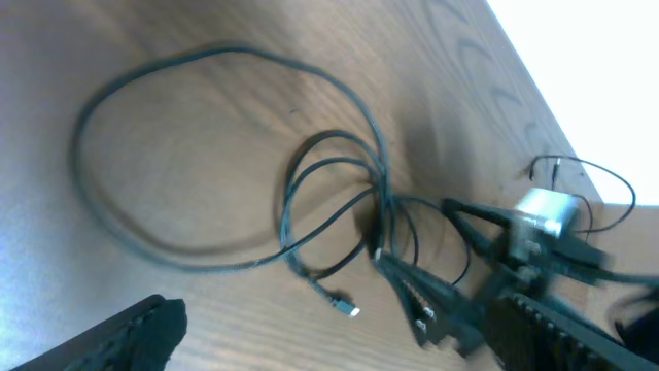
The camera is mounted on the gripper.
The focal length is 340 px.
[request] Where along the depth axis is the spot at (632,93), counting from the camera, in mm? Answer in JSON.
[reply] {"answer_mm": 554}
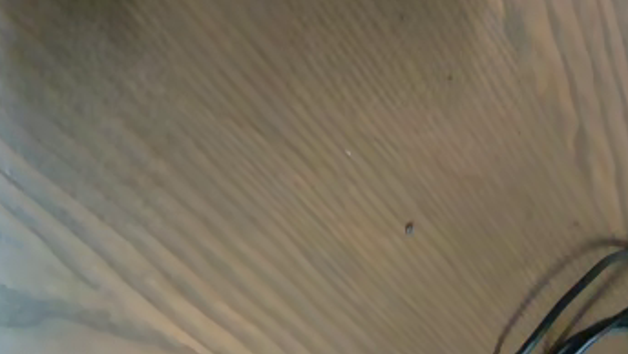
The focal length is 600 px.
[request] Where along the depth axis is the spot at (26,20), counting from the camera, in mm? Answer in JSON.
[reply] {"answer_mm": 165}
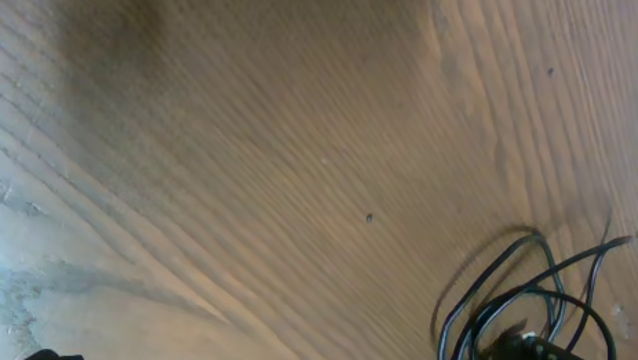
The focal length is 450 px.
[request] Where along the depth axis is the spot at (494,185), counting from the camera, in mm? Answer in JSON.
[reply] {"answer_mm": 311}
